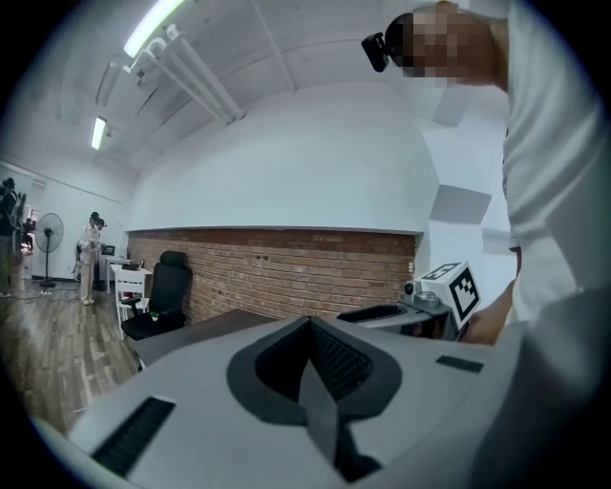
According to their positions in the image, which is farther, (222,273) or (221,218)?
(222,273)

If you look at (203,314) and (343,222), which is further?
(203,314)

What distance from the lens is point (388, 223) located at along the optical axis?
0.769 meters

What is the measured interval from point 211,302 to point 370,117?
2.148 metres

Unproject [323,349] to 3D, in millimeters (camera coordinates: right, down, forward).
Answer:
(12, 72, 87)

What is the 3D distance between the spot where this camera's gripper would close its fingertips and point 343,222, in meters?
0.782

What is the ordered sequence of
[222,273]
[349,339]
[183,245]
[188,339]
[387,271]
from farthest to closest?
1. [183,245]
2. [222,273]
3. [387,271]
4. [188,339]
5. [349,339]

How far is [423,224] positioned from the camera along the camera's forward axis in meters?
0.707

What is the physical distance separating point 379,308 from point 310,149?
1124 mm

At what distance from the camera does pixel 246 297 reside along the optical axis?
108.4 centimetres

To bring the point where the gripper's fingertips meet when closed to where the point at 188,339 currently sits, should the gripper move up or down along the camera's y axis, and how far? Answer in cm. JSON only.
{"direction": "down", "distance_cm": 41.1}

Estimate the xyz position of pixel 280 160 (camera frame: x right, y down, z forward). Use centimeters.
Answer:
(-20.0, -65.7, 101.7)

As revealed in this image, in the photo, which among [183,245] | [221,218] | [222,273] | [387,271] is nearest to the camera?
[387,271]

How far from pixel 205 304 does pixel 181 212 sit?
102.8cm

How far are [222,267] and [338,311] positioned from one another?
103.6 centimetres

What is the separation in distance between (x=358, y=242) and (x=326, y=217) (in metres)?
0.275

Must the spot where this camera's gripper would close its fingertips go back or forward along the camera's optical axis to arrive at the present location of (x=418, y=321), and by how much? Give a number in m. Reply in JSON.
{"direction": "forward", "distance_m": 0.024}

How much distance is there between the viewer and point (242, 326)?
79.3cm

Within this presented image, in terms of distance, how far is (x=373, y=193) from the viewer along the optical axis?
2.661ft

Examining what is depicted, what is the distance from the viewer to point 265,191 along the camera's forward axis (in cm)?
100.7

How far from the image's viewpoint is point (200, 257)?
1285 mm

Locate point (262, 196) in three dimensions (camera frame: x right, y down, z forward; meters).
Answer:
(-0.324, -0.363, 1.010)

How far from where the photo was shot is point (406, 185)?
0.762 metres

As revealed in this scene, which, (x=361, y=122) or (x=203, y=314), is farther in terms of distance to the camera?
(x=203, y=314)

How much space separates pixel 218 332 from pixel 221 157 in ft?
5.119

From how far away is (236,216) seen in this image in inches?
41.28

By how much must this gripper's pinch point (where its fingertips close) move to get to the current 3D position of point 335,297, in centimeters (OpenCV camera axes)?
(18.9, 29.5, 80.7)
